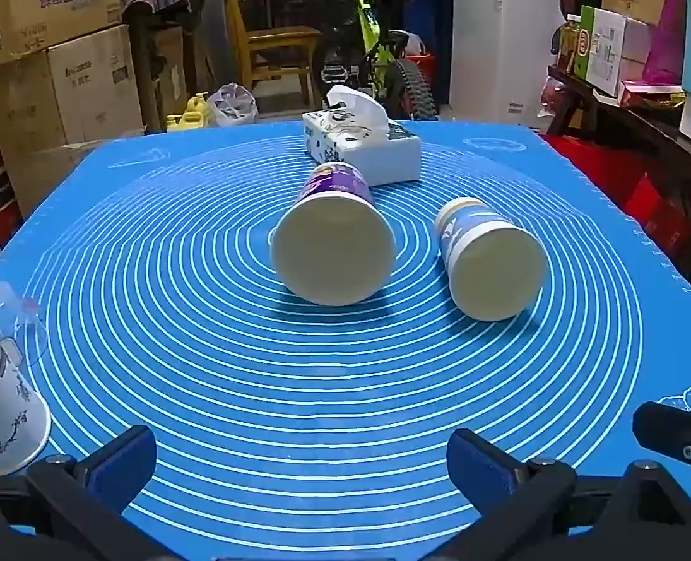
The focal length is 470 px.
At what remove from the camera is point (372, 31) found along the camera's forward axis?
121.4 centimetres

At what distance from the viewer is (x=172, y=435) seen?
0.233 meters

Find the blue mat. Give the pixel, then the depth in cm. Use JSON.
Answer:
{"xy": [239, 412], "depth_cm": 24.8}

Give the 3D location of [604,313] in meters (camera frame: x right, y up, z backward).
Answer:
(0.198, -0.021, -0.321)

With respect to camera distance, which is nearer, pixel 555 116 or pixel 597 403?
pixel 597 403

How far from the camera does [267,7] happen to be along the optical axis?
8.855ft

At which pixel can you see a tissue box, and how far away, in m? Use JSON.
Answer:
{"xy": [360, 144], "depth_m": 0.448}

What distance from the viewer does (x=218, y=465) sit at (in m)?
0.219

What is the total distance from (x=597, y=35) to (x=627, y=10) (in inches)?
4.52

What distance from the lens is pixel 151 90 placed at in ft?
4.264

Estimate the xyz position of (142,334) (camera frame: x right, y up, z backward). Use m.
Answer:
(-0.137, -0.035, -0.298)

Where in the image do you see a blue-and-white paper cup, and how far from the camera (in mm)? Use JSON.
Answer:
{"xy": [487, 259], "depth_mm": 288}

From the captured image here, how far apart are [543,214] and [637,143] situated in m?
0.871

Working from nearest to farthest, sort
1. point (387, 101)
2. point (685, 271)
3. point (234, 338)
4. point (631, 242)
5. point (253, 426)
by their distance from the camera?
1. point (253, 426)
2. point (234, 338)
3. point (631, 242)
4. point (685, 271)
5. point (387, 101)

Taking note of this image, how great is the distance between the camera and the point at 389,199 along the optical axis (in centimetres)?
45.9

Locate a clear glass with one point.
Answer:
(17, 317)

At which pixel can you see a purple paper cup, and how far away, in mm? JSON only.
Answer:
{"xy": [334, 236], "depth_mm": 296}

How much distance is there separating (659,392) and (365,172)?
1.090 feet

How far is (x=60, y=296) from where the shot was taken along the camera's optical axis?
0.333m

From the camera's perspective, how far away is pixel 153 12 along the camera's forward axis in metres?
1.099

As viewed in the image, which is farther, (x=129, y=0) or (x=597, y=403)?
(x=129, y=0)

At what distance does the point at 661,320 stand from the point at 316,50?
5.831 feet
